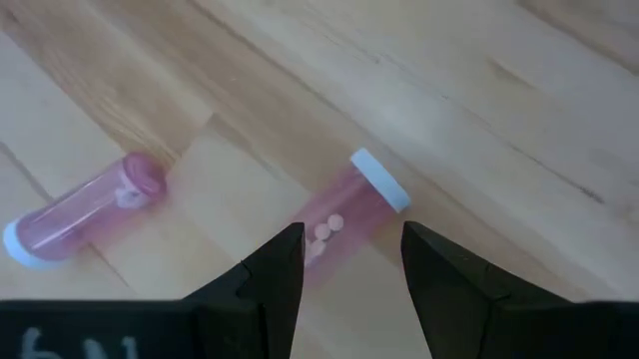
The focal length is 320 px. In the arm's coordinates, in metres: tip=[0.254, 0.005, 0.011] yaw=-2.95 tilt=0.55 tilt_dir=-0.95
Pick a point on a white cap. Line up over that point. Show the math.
White cap: pixel (369, 166)
Going straight down, the gripper lands at: (364, 233)
Gap right in the image: about 0.003 m
Gap up in the image: about 0.026 m
Image right, in the arm's axes = (cos(yaw), sin(yaw)) = (cos(-2.95), sin(-2.95)) = (-0.982, -0.190)
Image up, in the arm's axes = (-sin(yaw), cos(yaw)) = (0.190, -0.982)
Move = gap right * image right + gap up * image up = 0.003 * (-0.982, -0.190) + 0.026 * (0.190, -0.982) = (0.002, -0.026) m
Goal = tip + move = (0.254, 0.005) + (0.002, -0.026) = (0.256, -0.021) m
Distance to move = sqrt(0.002^2 + (-0.026)^2) = 0.026 m
Lined up before moving (within 0.02 m)? 0.026 >= 0.02, so no
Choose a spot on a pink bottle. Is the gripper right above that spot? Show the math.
Pink bottle: pixel (47, 234)
Going straight down, the gripper lands at: (364, 233)
Gap right in the image: about -0.136 m
Gap up in the image: about -0.001 m
Image right, in the arm's axes = (cos(yaw), sin(yaw)) = (cos(-2.95), sin(-2.95)) = (-0.982, -0.190)
Image up, in the arm's axes = (-sin(yaw), cos(yaw)) = (0.190, -0.982)
Move = gap right * image right + gap up * image up = -0.136 * (-0.982, -0.190) + (-0.001) * (0.190, -0.982) = (0.133, 0.027) m
Goal = tip + move = (0.254, 0.005) + (0.133, 0.027) = (0.387, 0.032) m
Distance to move = sqrt(0.133^2 + 0.027^2) = 0.136 m
Lined up (within 0.02 m)? 0.136 >= 0.02, so no
